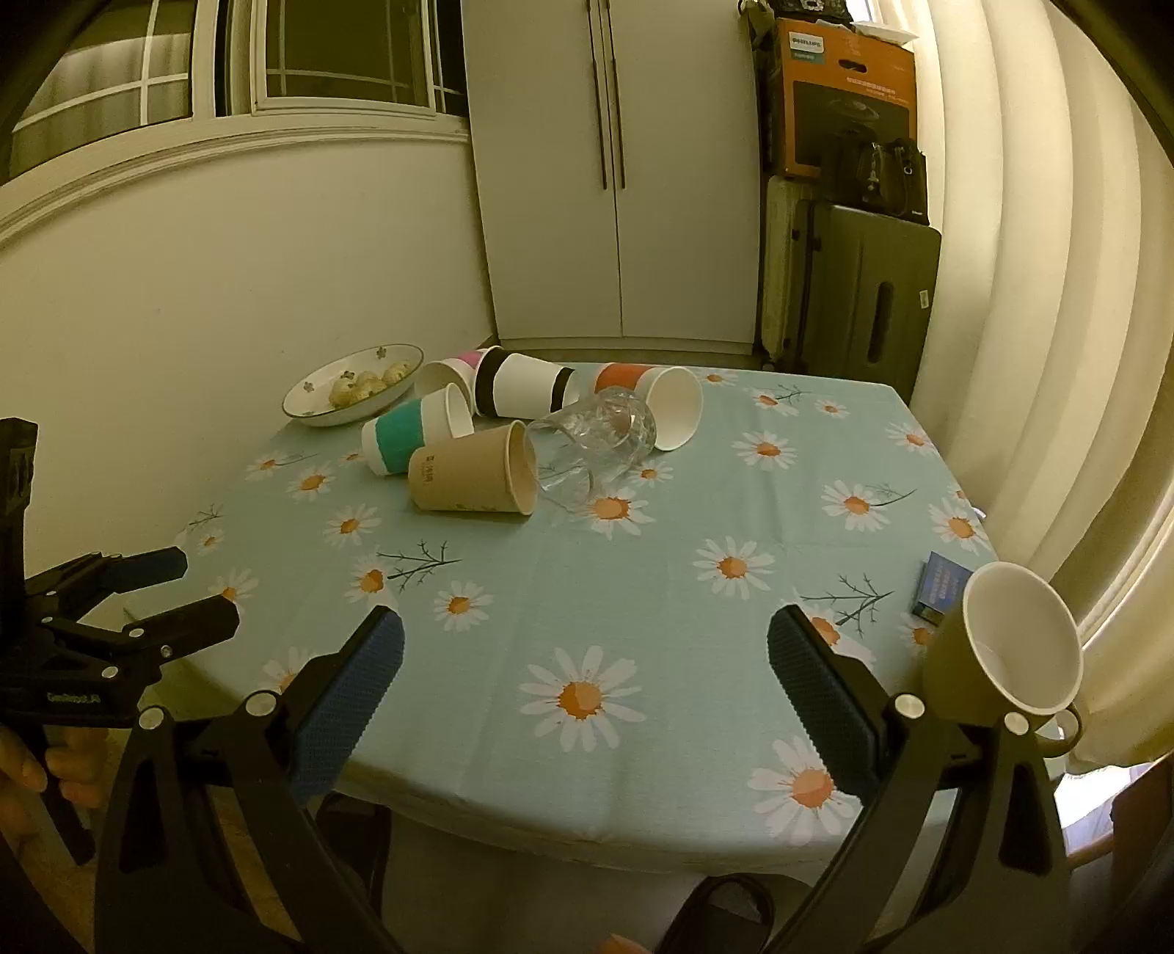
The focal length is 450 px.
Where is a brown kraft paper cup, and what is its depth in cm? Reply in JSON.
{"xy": [483, 472], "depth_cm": 30.8}
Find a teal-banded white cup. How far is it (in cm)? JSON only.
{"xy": [413, 425], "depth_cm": 35.8}
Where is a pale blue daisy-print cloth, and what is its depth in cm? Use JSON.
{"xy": [585, 697], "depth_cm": 22.4}
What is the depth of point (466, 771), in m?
0.191
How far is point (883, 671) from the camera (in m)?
0.206
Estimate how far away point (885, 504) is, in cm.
31.4
